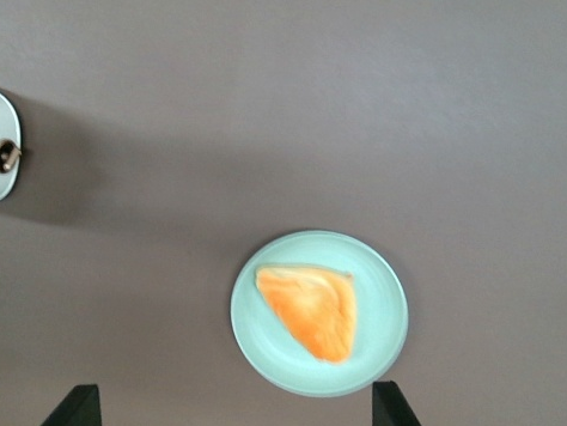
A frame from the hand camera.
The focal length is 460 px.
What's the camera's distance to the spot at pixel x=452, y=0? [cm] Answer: The depth is 47.8 cm.
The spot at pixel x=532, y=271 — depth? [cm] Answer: Approximately 52.4 cm.
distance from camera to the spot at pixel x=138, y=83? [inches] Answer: 20.3 in from the camera.
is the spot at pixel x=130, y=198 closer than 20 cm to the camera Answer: Nope
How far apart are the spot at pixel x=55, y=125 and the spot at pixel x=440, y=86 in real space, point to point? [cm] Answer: My estimate is 43.5 cm.
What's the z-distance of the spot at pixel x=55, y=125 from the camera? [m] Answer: Somewhere near 0.530 m.
